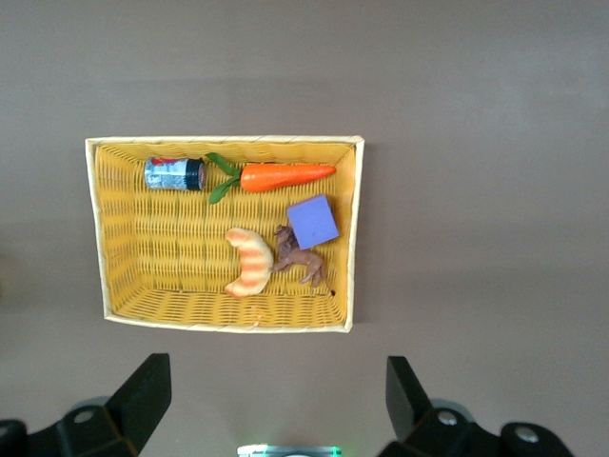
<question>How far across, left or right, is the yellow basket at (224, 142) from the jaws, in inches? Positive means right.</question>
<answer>-3.9</answer>
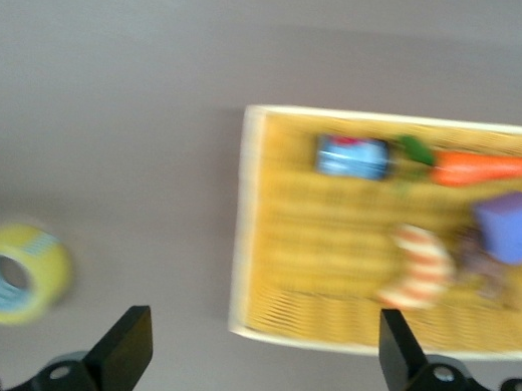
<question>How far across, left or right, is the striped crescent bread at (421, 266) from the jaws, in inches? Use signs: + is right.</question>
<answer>6.6</answer>
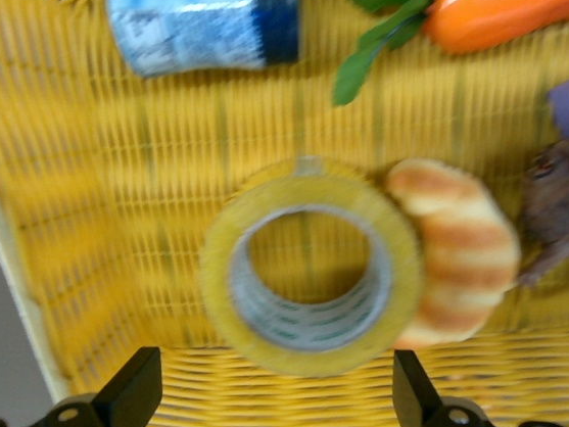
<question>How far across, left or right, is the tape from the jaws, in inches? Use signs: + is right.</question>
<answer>0.6</answer>
